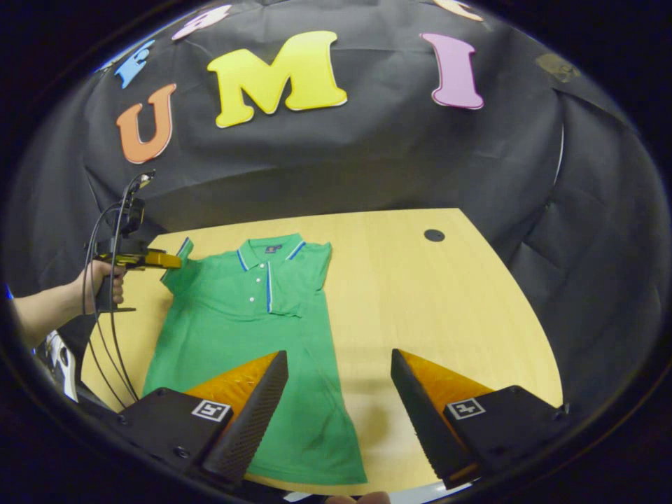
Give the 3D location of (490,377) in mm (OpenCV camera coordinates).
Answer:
(221, 201, 214)

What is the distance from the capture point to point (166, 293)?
444 millimetres

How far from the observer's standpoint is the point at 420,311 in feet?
1.134

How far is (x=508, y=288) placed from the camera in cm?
34.4

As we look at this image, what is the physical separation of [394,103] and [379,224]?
371mm

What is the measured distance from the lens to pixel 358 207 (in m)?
0.647

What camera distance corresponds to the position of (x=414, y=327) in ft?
1.047

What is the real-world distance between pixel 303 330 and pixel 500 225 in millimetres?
739

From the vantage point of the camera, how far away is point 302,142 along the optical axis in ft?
1.648

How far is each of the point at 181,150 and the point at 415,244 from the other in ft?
2.393

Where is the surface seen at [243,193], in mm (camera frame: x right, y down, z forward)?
(-276, -199, 609)

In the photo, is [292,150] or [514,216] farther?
[514,216]

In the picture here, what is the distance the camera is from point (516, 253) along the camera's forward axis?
0.703 metres

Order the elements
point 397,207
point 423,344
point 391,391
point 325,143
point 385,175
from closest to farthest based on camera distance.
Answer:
1. point 391,391
2. point 423,344
3. point 325,143
4. point 385,175
5. point 397,207

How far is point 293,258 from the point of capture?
0.507 metres

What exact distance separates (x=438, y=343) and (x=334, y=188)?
19.66 inches

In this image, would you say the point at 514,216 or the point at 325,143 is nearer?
the point at 325,143

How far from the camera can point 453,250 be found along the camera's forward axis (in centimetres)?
46.6

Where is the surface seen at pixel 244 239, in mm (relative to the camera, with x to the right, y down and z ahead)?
(-263, -41, 609)

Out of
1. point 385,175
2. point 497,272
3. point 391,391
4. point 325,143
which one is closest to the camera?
point 391,391

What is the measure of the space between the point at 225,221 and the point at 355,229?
1.434 feet

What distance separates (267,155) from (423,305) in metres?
0.545

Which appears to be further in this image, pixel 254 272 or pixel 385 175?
pixel 385 175
